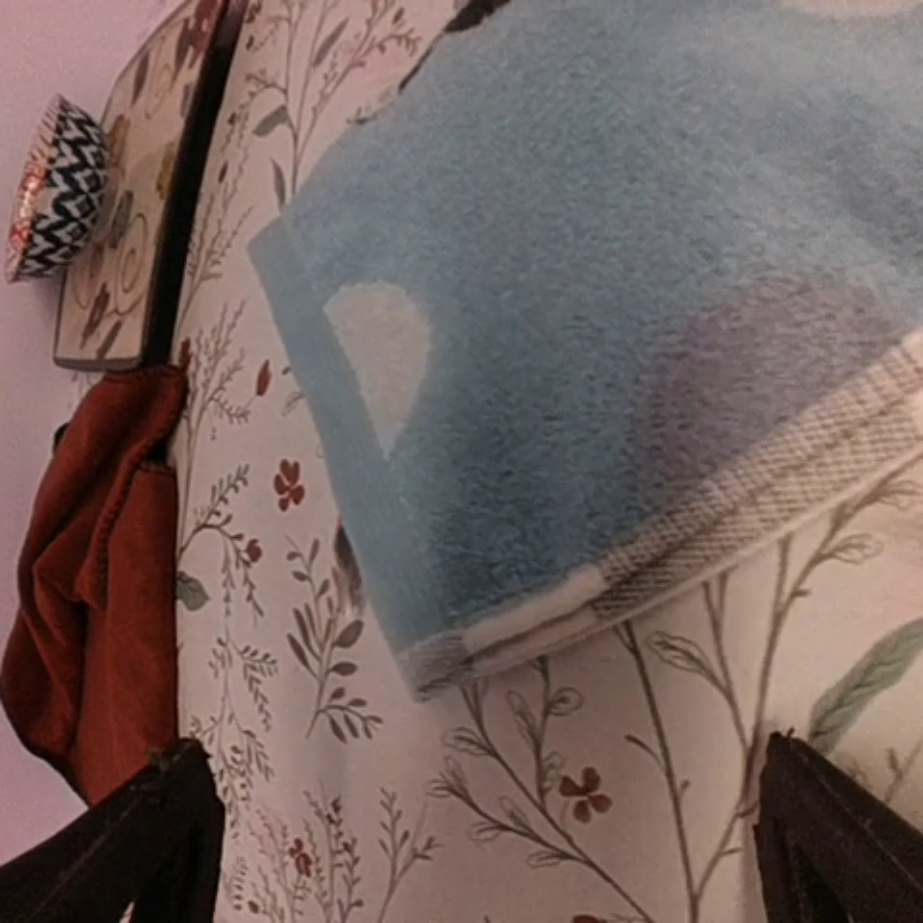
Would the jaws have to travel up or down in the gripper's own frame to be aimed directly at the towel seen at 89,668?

down

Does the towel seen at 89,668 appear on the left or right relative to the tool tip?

left

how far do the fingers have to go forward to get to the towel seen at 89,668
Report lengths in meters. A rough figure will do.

0.19

